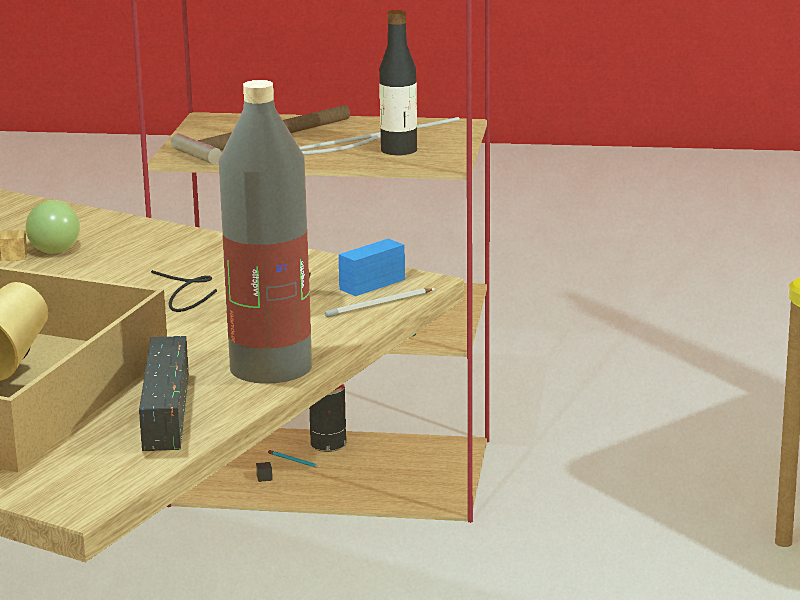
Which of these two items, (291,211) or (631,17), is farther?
(631,17)

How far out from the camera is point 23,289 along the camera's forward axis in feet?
6.287

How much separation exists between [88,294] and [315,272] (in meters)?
0.322

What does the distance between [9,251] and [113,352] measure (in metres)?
0.441

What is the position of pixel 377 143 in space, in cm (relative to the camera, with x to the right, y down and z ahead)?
(-3.8, -26.1, 314.8)

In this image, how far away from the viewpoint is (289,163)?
1902 millimetres

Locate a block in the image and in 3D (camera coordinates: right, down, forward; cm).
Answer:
(371, 267), at (-3.3, -3.8, 220.4)

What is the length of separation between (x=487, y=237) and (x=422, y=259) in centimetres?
105.0

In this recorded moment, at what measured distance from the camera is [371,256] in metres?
2.200

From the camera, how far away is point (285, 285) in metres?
1.941

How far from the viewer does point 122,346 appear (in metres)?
1.956

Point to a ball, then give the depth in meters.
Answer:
(52,226), 2.308 meters

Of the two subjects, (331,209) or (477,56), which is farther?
(477,56)

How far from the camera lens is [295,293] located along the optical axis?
195.2 centimetres

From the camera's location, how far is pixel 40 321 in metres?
1.917

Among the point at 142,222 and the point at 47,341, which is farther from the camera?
the point at 142,222

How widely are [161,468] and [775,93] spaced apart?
140.32 inches

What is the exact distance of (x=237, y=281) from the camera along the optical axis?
6.378 feet

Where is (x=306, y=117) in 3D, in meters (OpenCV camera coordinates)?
(-0.159, -0.311, 3.214)
